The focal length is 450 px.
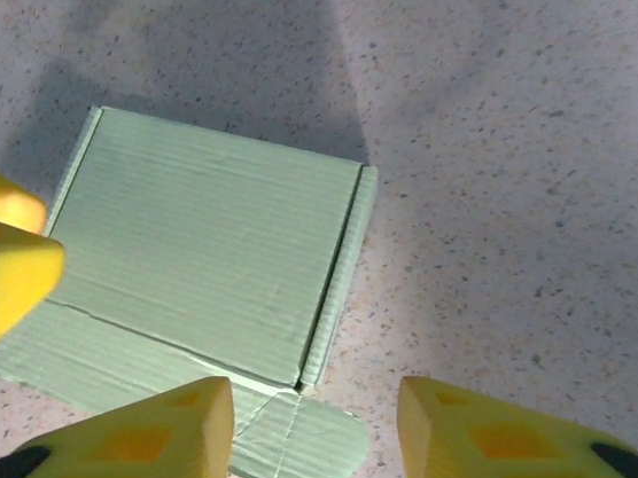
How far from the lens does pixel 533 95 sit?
0.244 metres

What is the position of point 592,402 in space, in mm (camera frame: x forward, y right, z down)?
(205, 123, 74)

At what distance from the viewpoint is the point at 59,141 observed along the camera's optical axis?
0.279 m

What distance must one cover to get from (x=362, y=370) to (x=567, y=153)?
154 millimetres

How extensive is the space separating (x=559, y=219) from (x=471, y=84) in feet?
0.288

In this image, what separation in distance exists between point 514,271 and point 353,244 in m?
0.087

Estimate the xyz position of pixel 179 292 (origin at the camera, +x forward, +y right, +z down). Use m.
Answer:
(0.201, -0.063, 0.024)

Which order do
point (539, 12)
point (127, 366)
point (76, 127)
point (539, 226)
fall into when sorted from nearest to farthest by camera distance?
point (127, 366) → point (539, 226) → point (539, 12) → point (76, 127)

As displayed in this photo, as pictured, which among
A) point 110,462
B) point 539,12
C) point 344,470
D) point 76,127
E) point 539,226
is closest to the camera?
point 110,462

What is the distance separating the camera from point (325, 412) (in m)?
0.181

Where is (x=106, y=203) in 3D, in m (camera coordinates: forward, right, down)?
(0.217, -0.105, -0.017)

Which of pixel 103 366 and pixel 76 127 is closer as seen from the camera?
pixel 103 366

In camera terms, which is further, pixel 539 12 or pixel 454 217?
pixel 539 12

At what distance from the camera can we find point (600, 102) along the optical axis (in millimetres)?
238

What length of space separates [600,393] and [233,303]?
0.559ft

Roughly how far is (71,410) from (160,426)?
0.204 m

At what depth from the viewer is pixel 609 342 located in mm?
210

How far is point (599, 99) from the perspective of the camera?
0.239 m

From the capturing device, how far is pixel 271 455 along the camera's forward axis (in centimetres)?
17.8

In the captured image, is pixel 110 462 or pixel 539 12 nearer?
pixel 110 462

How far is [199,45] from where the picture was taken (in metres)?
0.282

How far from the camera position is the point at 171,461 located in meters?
0.060

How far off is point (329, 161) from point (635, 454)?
0.162 meters
